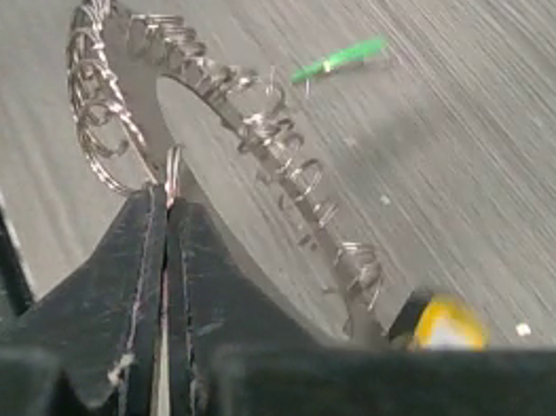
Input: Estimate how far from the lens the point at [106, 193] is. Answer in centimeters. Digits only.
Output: 42.0
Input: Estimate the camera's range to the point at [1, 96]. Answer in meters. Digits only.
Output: 0.456
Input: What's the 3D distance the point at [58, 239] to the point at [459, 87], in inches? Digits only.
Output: 8.3
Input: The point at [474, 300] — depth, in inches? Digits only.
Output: 14.4
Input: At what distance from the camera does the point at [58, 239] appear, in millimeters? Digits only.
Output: 416
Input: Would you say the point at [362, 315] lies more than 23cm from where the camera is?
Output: Yes
